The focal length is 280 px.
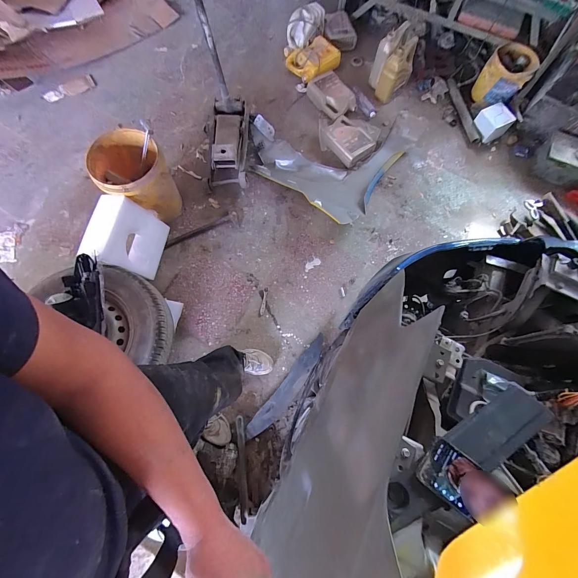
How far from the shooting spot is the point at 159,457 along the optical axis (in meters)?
0.325

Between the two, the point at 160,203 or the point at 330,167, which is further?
the point at 330,167

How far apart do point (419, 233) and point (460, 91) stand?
3.748 ft

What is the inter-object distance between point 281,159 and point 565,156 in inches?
64.17

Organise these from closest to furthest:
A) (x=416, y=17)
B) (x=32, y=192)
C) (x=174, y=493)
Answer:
(x=174, y=493), (x=32, y=192), (x=416, y=17)

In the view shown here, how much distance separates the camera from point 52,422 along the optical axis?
0.758ft

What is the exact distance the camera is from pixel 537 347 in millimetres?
676

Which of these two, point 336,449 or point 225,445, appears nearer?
point 336,449

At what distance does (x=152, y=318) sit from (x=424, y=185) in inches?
64.25

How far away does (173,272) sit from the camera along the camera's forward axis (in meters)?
1.434

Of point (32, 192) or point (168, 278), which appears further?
point (32, 192)

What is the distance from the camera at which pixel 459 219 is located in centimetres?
159.9

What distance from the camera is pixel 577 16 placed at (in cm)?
152.2

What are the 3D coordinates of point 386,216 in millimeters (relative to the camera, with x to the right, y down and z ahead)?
(555, -414, 1585)

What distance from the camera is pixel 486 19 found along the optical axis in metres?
1.750

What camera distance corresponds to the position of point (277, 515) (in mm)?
629

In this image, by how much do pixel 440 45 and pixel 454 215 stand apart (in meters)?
1.339

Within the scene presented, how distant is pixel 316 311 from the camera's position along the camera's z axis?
141.5cm

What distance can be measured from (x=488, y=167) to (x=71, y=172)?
252.5 centimetres

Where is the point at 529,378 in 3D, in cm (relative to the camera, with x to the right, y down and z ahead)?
(57.3, 21.3, 66.6)

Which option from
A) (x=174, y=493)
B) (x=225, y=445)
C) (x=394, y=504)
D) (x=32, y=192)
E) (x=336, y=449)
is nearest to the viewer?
(x=174, y=493)

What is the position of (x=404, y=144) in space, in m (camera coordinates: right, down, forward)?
(0.704, -0.886, 1.709)

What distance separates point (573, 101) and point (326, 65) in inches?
56.09
